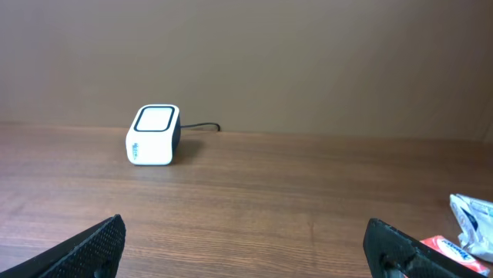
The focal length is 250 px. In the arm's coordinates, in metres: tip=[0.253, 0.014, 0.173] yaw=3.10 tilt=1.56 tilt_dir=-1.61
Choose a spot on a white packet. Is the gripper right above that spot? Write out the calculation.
White packet: at (473, 209)
Going straight down, the gripper lands: below the image
Gap right in the image ≈ 0.323 m
Gap up in the image ≈ 0.203 m
Image right, in the arm's axes = (cos(yaw), sin(yaw)) = (cos(3.10), sin(3.10)) = (-0.999, 0.042)
Image up, in the arm's axes = (-sin(yaw), cos(yaw)) = (-0.042, -0.999)
Move = gap right * image right + gap up * image up = 0.323 * (-0.999, 0.042) + 0.203 * (-0.042, -0.999) = (-0.331, -0.189) m
New position = tip + move = (0.253, 0.014) + (-0.331, -0.189) = (-0.078, -0.175) m
Distance to move = sqrt((-0.331)^2 + (-0.189)^2) = 0.381 m
Lined up (within 0.02 m)? 0.381 >= 0.02, so no
